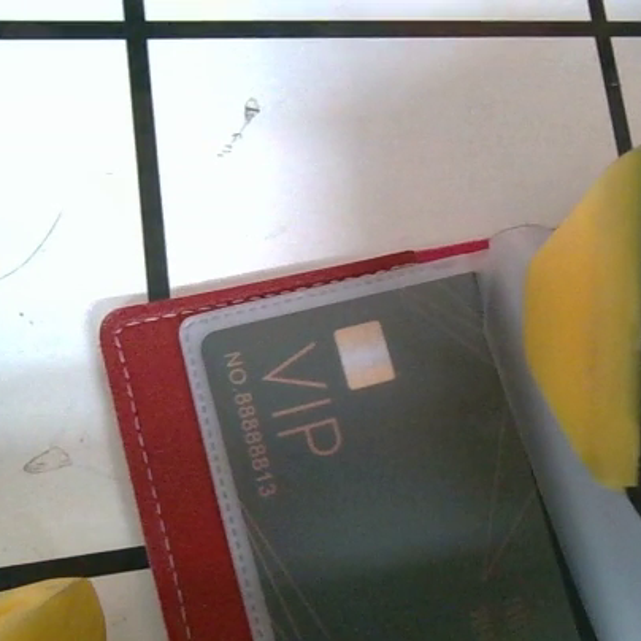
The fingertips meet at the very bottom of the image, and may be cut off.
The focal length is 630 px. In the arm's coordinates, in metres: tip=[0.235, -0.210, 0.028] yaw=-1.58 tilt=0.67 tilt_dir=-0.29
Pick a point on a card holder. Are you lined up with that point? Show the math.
Card holder: pixel (154, 476)
Going straight down, the gripper lands at: (395, 600)
Gap right in the picture ≈ -0.040 m
Gap up in the picture ≈ 0.020 m
Picture right, in the arm's axes = (cos(yaw), sin(yaw)) = (cos(-1.58), sin(-1.58)) = (-0.009, -1.000)
Picture up, in the arm's axes = (-sin(yaw), cos(yaw)) = (1.000, -0.009)
Move = gap right × picture right + gap up × picture up = -0.040 × (-0.009, -1.000) + 0.020 × (1.000, -0.009) = (0.020, 0.040) m
Target = tip + move = (0.235, -0.210) + (0.020, 0.040) = (0.255, -0.170) m
Distance to move = √(0.020² + 0.040²) = 0.045 m
Lined up (within 0.02 m)? 0.045 ≥ 0.02, so no
